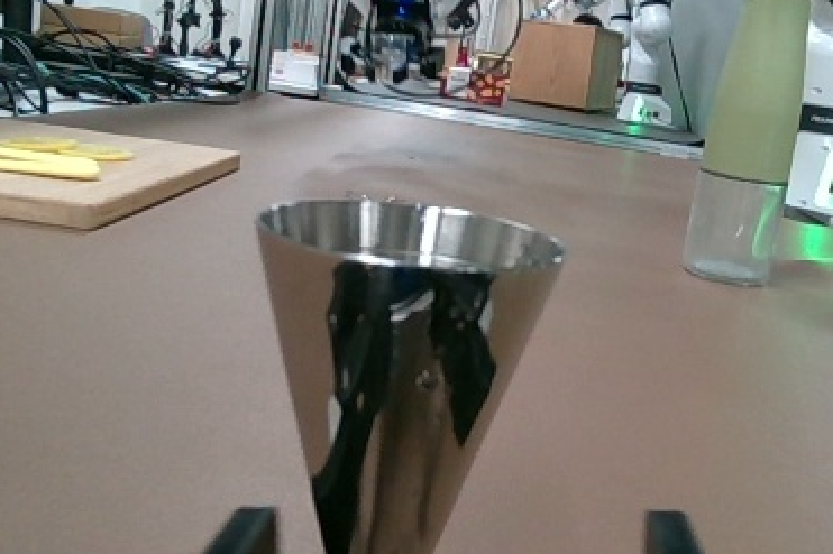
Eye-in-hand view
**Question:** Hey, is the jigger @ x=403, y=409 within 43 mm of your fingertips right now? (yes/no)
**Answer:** no

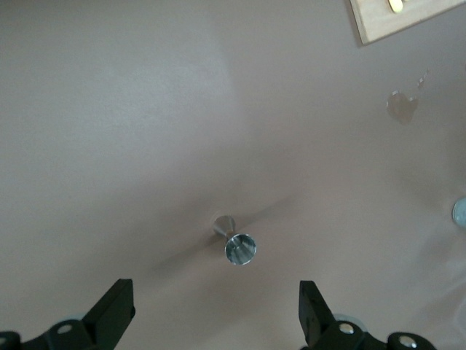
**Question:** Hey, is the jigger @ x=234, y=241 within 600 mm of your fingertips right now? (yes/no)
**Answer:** yes

